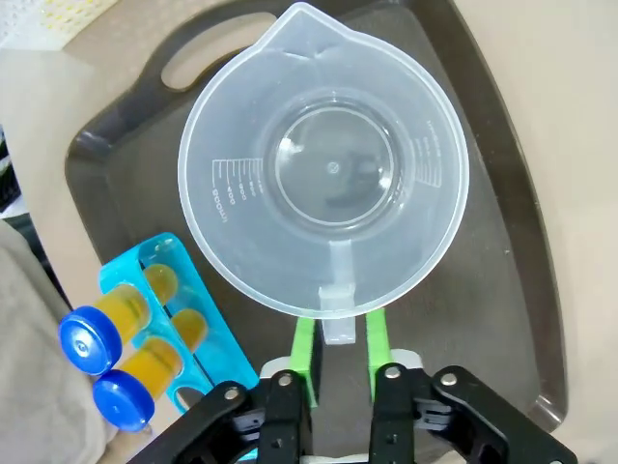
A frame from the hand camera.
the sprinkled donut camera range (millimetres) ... not in this picture
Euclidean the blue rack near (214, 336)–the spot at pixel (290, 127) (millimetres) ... 153
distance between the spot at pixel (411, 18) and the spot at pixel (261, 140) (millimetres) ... 130
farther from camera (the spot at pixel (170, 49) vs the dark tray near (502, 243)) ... dark tray near (502, 243)
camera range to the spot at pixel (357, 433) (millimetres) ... 265
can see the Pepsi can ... false
